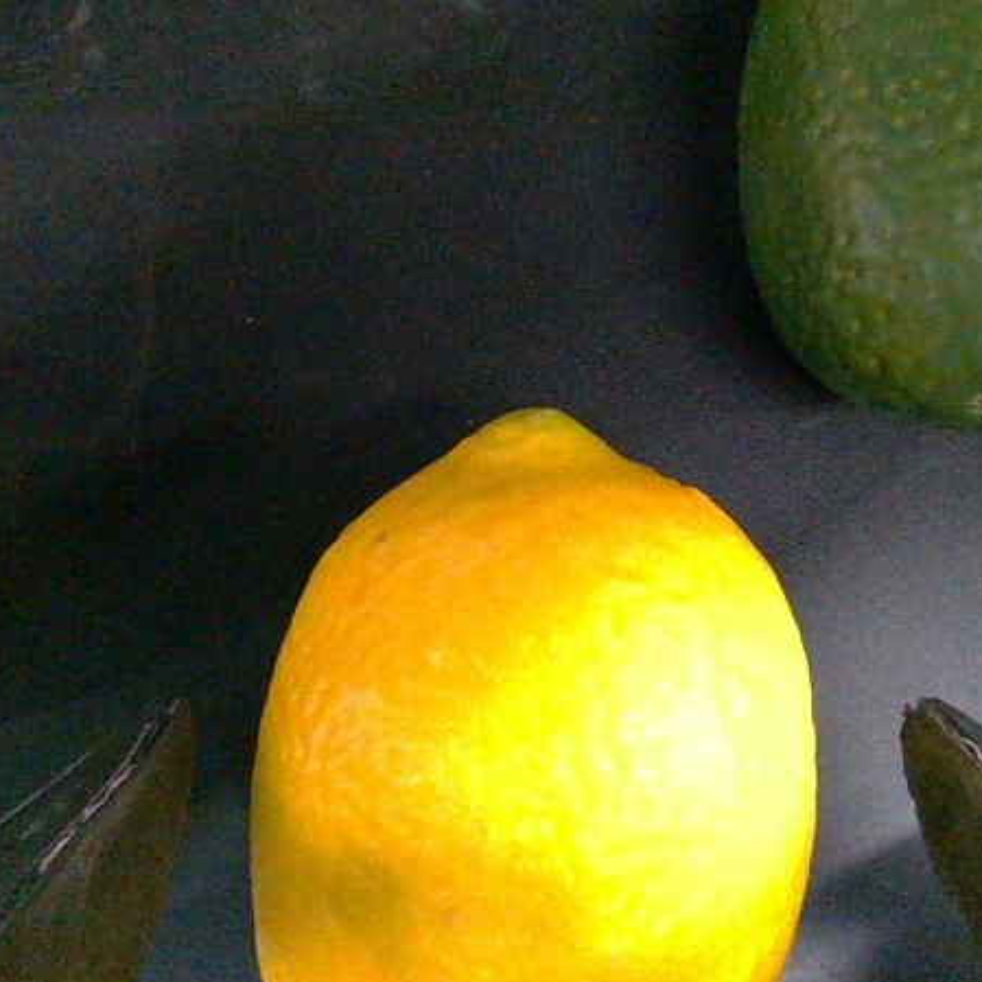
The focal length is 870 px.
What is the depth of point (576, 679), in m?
0.078
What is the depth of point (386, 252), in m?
0.151
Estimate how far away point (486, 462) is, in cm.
9.5
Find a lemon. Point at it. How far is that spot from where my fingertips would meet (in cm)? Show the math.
Where the fingertips would meet: at (538, 731), depth ≈ 10.0 cm
Lemon: at (536, 777), depth ≈ 7.6 cm
Forward = object depth - fingertip depth = 7.6 - 10.0 = -2.4 cm
Right of the fingertips ≈ -0.2 cm
Down from the fingertips ≈ -0.1 cm
Total distance = √(forward² + right² + down²) = √((-2.4)² + (-0.2)² + (-0.1)²) = 2.4 cm
